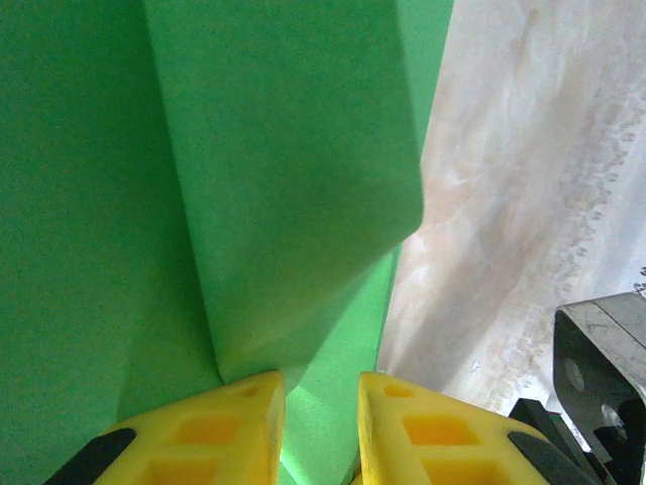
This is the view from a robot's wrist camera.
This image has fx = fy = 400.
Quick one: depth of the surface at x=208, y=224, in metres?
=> It's 0.067 m away.
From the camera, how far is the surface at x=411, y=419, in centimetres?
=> The depth is 7.0 cm.
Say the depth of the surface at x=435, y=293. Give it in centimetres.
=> I'd say 14.6 cm.
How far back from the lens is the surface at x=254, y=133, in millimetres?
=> 67 mm from the camera.
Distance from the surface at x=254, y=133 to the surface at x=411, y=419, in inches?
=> It's about 2.2 in.
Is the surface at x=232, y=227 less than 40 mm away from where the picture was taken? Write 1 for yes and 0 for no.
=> 0
